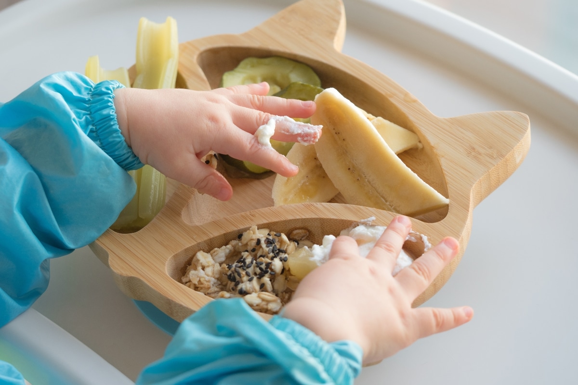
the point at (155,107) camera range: 377 mm
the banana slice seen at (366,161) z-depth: 398 mm
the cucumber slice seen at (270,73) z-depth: 449 mm
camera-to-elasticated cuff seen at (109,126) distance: 372 mm
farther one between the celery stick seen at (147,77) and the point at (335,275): The celery stick seen at (147,77)
